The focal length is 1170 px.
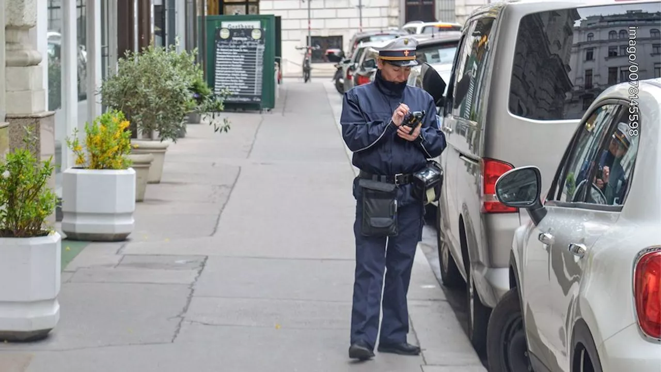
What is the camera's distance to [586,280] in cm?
395

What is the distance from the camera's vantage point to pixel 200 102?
548 inches

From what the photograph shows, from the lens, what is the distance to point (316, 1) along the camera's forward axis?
52.8 meters

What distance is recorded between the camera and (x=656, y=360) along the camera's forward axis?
11.4 ft

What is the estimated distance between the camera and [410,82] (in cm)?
1340

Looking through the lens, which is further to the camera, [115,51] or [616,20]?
[115,51]

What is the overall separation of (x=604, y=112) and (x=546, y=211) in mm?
559

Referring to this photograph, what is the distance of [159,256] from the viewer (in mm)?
9672

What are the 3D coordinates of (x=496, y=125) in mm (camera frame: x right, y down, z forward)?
(899, -326, 6324)

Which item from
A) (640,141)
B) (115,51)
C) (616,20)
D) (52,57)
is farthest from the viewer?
(115,51)

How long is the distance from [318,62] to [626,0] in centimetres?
4768

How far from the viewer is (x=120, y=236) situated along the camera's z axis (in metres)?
10.2

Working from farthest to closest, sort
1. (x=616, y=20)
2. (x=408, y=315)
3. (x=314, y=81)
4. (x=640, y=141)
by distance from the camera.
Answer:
(x=314, y=81) → (x=408, y=315) → (x=616, y=20) → (x=640, y=141)

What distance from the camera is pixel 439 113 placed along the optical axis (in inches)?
380

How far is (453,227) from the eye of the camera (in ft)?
25.5

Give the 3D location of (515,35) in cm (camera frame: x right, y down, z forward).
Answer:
(101, -82, 639)

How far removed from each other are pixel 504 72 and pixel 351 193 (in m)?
7.70

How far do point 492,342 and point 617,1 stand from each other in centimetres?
196

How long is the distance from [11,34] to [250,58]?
53.4ft

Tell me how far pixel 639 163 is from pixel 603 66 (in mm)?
2432

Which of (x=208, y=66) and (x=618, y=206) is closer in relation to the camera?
(x=618, y=206)

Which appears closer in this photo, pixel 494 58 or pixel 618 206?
pixel 618 206

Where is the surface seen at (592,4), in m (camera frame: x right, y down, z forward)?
(1.39, -0.96, 6.21)
